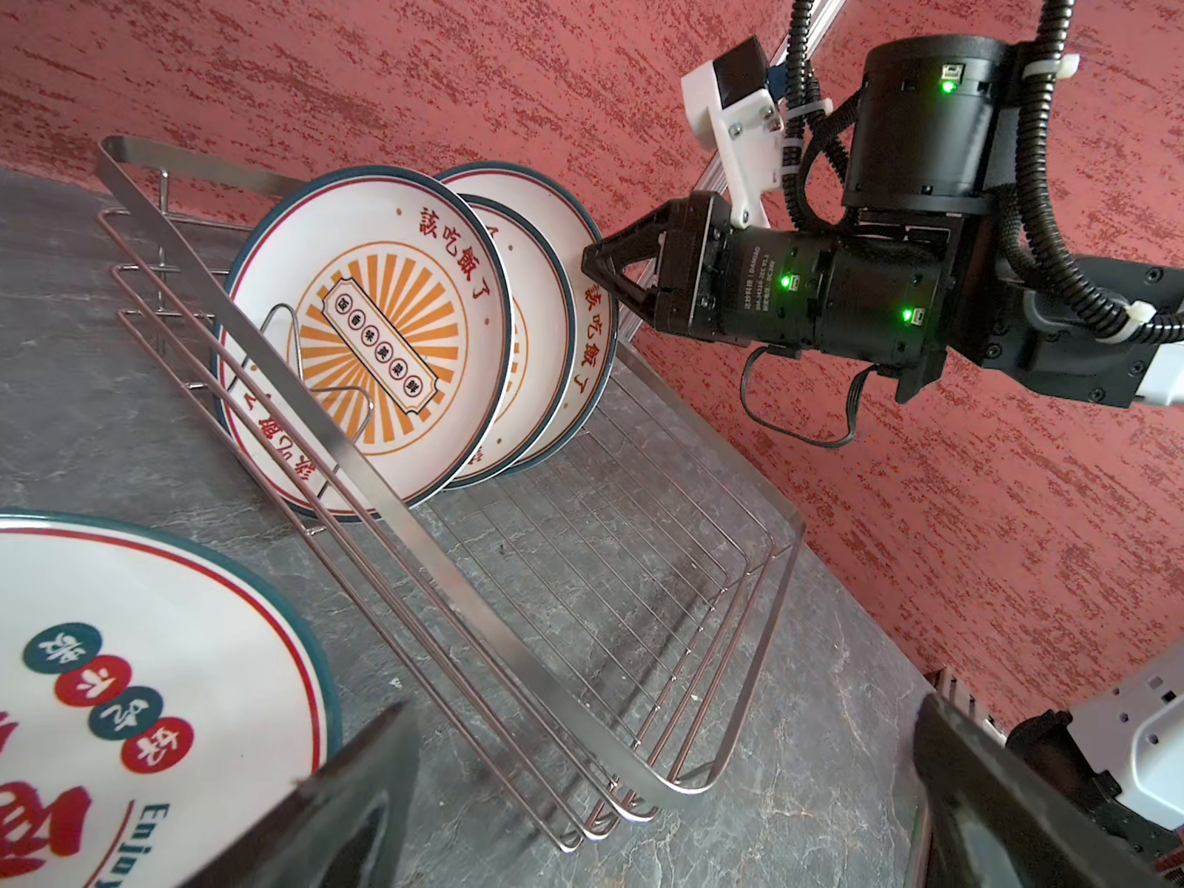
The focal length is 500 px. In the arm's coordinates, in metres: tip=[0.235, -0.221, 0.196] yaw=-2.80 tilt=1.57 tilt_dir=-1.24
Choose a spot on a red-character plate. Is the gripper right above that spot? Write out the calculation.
Red-character plate: at (152, 698)
Spot straight below the gripper: below the image
Error right in the image ≈ -0.113 m
Error up in the image ≈ 0.067 m
Image right, in the arm's axes = (cos(yaw), sin(yaw)) = (cos(-2.80), sin(-2.80)) = (-0.942, -0.335)
Image up, in the arm's axes = (-sin(yaw), cos(yaw)) = (0.335, -0.942)
Move = error right × image right + error up × image up = -0.113 × (-0.942, -0.335) + 0.067 × (0.335, -0.942) = (0.129, -0.025) m
New position = tip + move = (0.235, -0.221) + (0.129, -0.025) = (0.364, -0.246) m
Length of the move = √(0.129² + (-0.025)²) = 0.131 m
Lined up (within 0.02 m)? 0.131 ≥ 0.02, so no
